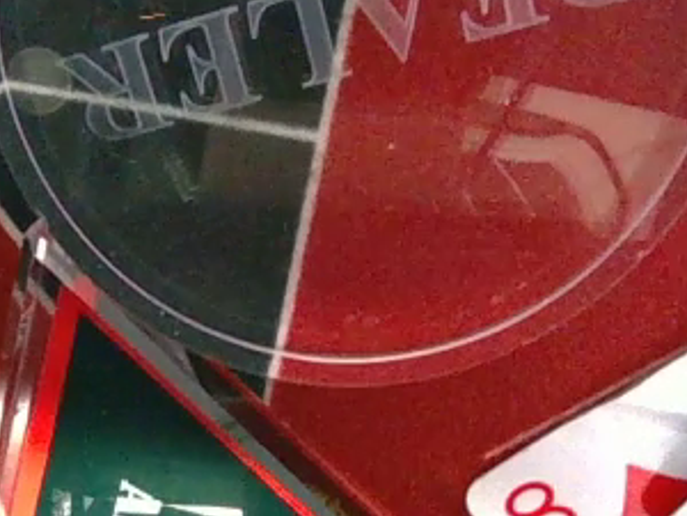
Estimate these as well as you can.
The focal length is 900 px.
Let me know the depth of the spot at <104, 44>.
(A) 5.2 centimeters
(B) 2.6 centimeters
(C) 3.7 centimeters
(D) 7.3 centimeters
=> D
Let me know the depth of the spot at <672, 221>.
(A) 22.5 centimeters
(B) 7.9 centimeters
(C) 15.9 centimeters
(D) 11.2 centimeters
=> B
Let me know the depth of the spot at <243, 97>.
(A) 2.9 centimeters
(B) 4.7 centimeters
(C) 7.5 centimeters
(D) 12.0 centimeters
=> C
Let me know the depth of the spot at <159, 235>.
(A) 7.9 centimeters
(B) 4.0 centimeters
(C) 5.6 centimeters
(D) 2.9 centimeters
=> A
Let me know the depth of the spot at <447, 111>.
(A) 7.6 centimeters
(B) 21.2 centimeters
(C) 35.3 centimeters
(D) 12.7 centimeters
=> A
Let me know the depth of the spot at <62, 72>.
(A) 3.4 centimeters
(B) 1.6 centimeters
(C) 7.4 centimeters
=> C
